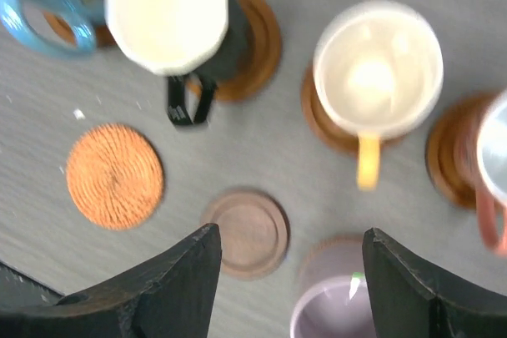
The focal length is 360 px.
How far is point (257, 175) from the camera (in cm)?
35.8
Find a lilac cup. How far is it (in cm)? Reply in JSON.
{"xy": [333, 333], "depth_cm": 34.6}
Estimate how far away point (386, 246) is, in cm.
11.4
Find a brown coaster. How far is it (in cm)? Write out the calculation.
Location: (114, 169)
Endpoints: (78, 141), (151, 214)
Size in the image = √((151 − 78)² + (214 − 141)²) = 103 px
True size ≈ 10.9 cm
Depth = focal length × true size ÷ size in the image = 360 × 10.9 ÷ 103 = 38.1 cm
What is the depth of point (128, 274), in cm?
9.3
